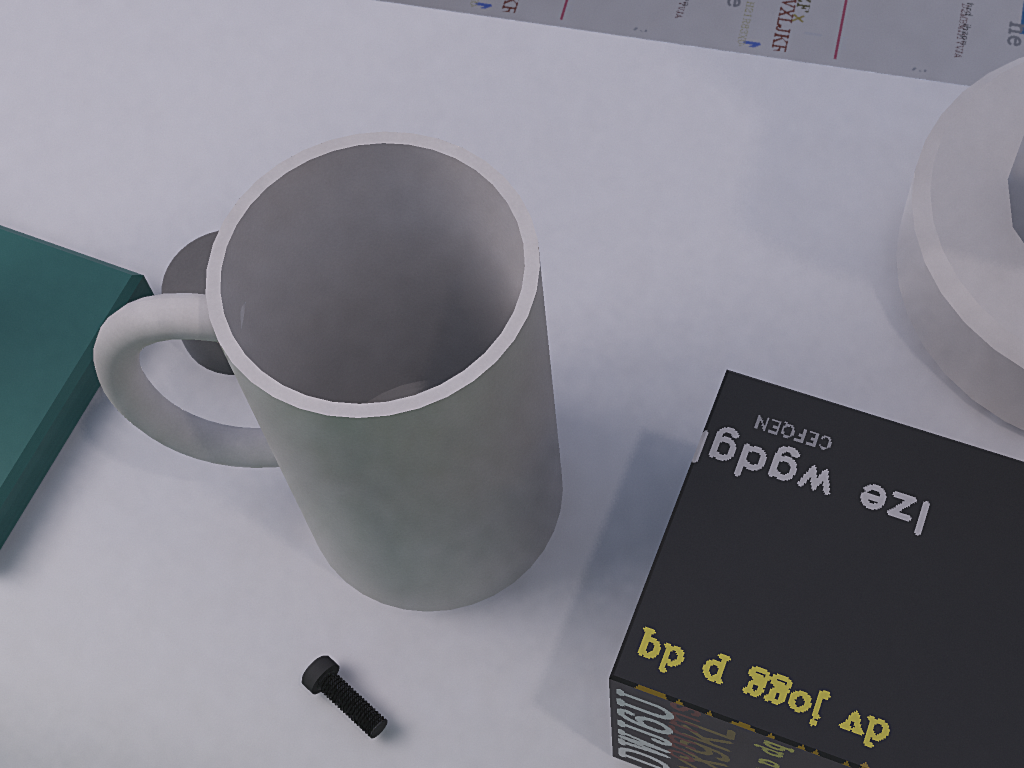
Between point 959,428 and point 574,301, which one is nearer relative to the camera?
point 959,428

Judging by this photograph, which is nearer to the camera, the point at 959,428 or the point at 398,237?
the point at 398,237

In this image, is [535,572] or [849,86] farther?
[849,86]

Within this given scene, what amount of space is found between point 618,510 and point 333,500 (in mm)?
92

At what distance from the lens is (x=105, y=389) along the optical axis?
1.148ft

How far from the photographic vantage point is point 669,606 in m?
0.316

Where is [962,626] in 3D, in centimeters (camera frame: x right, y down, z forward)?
(9.1, 4.9, 31.0)

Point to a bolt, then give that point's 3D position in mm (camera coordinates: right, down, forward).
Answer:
(342, 695), at (-41, 75, 371)

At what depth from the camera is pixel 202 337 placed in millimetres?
325

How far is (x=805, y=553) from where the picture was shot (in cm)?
32.0

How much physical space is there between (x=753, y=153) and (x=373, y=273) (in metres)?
0.138

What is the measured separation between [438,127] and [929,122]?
0.473 feet

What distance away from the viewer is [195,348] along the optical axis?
1.363 ft

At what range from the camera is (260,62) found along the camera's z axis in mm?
475

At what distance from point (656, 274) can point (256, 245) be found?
0.140m

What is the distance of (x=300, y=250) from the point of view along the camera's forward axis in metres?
0.342

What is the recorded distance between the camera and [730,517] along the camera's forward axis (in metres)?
0.325

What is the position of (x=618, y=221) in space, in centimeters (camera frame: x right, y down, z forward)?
(3.0, -4.6, 43.8)
